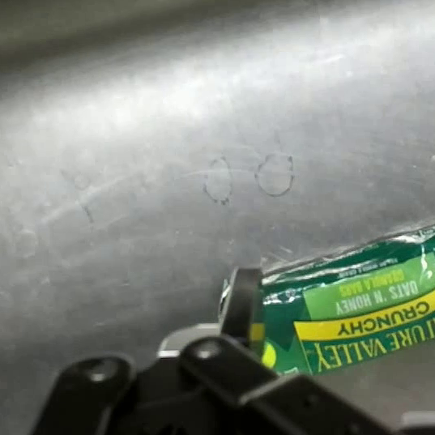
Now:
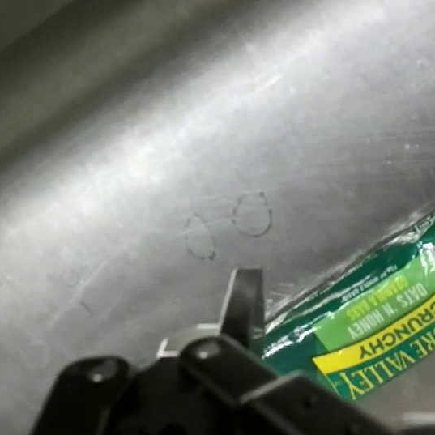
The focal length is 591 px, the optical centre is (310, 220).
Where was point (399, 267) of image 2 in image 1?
[399, 261]
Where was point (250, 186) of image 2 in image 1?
[282, 148]
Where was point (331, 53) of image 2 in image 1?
[395, 51]
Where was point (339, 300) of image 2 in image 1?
[335, 275]
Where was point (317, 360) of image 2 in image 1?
[297, 324]
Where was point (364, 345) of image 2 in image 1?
[345, 323]
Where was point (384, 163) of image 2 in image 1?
[409, 165]
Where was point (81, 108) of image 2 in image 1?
[150, 24]
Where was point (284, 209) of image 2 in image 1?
[306, 179]
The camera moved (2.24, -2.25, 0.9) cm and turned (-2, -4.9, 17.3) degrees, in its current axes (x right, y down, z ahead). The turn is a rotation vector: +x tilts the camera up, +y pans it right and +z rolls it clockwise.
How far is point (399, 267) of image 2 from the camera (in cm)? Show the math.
Match in image 1: (399, 261)
Lens distortion: small
Without the rotation = (399, 261) rotated by (2, 4.9, -17.3) degrees = (456, 205)
Shift in y = 205 - 267 = -62 px
Pixels from centre = 205 - 220 = -15 px
Depth = (focal length * move down - pixels from centre * move ahead) / shift = (591 * (-2.25) - (-15) * 0.9) / (-62) = (-1329.75 - (-13.5)) / (-62) = -1316.25 / (-62) = 21.2 cm
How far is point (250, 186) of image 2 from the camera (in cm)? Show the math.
Match in image 1: (282, 148)
Lens distortion: small
Without the rotation = (282, 148) rotated by (2, 4.9, -17.3) degrees = (308, 131)
Shift in x = 308 - 250 = 58 px
Pixels from centre = 308 - 310 = -2 px
Depth = (focal length * move right - pixels from centre * move ahead) / shift = (591 * 2.24 - (-2) * 0.9) / 58 = (1323.84 - (-1.8)) / 58 = 1325.64 / 58 = 22.9 cm
